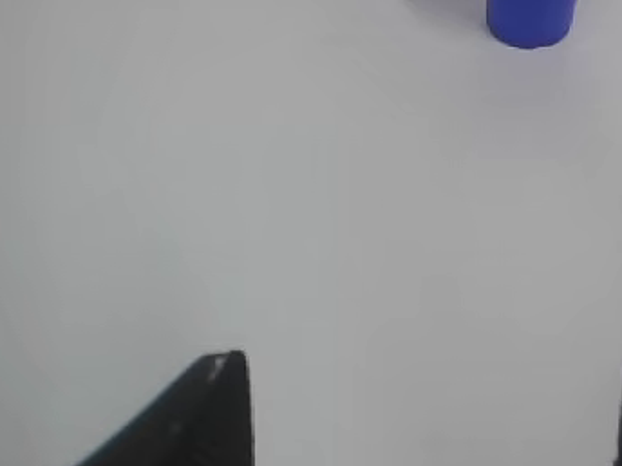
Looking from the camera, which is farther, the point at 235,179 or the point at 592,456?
the point at 235,179

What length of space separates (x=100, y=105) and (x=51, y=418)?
6.96 inches

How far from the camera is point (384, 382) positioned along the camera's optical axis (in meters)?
0.379

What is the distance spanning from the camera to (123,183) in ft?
1.500

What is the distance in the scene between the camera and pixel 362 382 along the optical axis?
1.249 ft

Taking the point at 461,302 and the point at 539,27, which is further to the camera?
the point at 539,27

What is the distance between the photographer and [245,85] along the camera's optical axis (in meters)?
0.490

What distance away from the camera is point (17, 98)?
19.62 inches

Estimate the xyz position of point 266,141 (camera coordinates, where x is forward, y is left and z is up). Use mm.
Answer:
(464, 23, 47)

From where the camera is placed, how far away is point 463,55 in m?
0.489

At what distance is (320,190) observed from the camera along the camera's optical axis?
442 mm

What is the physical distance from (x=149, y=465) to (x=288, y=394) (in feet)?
0.963

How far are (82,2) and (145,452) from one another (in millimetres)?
489

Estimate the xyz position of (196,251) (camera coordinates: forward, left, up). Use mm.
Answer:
(428, 53, -9)

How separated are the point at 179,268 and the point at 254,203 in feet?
0.158

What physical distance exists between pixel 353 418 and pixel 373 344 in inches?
1.36

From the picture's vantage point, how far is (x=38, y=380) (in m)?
0.398

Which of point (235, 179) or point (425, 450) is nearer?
point (425, 450)

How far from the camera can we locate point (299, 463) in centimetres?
36.3

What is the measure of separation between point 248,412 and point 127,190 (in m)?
0.346

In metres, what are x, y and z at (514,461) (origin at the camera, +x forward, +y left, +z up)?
(0.353, -0.081, -0.091)
